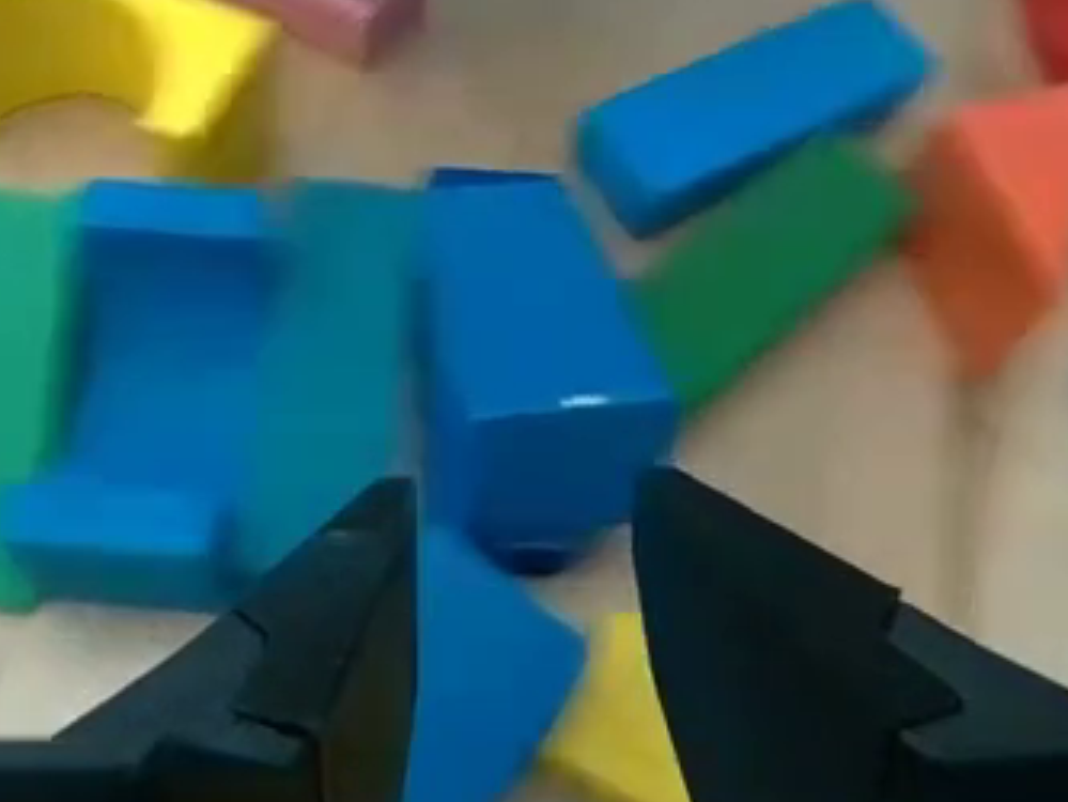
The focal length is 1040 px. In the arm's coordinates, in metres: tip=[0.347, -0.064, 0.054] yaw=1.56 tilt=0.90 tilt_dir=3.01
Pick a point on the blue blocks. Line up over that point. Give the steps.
Blue blocks: at (527, 392)
Where the gripper would land: (461, 625)
Offset right in the image ≈ 0.008 m
Offset up in the image ≈ 0.028 m
Image right, in the arm's axes = (cos(yaw), sin(yaw)) = (cos(1.56), sin(1.56)) = (0.011, 1.000)
Image up, in the arm's axes = (-sin(yaw), cos(yaw)) = (-1.000, 0.011)
Move = offset right * image right + offset up * image up = 0.008 * (0.011, 1.000) + 0.028 * (-1.000, 0.011) = (-0.028, 0.008) m
Goal = tip + move = (0.347, -0.064) + (-0.028, 0.008) = (0.319, -0.056) m
Length of the move = sqrt((-0.028)^2 + 0.008^2) = 0.029 m
Already lined up (within 0.02 m)? 0.029 >= 0.02, so no
